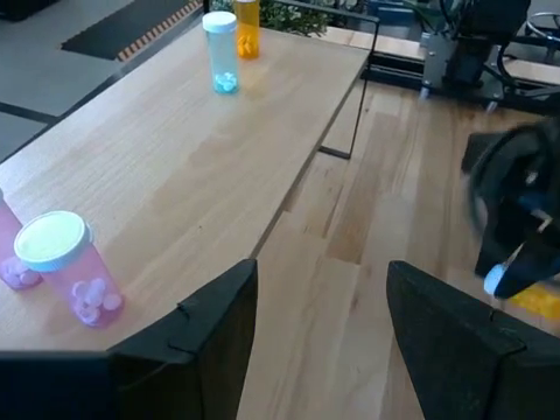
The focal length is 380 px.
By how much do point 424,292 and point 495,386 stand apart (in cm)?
2.5

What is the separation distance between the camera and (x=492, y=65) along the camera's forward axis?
586 millimetres

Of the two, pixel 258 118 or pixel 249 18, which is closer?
pixel 258 118

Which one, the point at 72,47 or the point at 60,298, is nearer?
the point at 60,298

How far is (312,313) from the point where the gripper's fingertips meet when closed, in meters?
0.27

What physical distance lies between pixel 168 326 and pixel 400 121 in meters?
0.57

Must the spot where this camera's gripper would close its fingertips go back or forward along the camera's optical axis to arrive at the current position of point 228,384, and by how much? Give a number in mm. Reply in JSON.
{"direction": "back", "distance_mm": 37}

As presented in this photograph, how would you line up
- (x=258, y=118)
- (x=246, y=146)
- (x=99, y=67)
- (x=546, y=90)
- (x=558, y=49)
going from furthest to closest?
(x=99, y=67) → (x=546, y=90) → (x=558, y=49) → (x=258, y=118) → (x=246, y=146)

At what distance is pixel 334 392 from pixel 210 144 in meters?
0.23

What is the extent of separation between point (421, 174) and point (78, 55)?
8.674ft

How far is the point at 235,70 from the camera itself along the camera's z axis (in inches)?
12.97

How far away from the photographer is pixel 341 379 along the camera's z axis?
32.1 centimetres

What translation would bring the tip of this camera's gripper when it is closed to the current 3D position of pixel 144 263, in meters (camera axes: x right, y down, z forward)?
(-0.093, 0.011, 0.112)

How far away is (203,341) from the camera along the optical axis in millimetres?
61

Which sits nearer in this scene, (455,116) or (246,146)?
(246,146)

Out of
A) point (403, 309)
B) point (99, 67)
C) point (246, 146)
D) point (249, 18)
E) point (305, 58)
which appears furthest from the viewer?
point (99, 67)

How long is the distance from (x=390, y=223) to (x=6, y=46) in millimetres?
3042

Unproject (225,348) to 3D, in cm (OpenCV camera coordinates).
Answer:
(-1.0, 2.5, 6.8)

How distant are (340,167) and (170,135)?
0.27 meters

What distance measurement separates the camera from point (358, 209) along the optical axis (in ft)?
1.49

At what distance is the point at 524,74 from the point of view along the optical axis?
2.037 ft

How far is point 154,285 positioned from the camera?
211 mm

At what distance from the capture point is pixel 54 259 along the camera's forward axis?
147 mm

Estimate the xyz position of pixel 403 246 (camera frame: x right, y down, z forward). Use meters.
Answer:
(0.138, 0.041, 0.418)

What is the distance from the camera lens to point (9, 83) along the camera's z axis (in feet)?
7.31

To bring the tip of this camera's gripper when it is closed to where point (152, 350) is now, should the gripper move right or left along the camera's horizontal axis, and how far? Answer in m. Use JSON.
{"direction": "left", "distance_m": 0.034}

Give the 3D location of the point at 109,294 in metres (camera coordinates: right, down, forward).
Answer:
(-0.084, 0.042, 0.188)
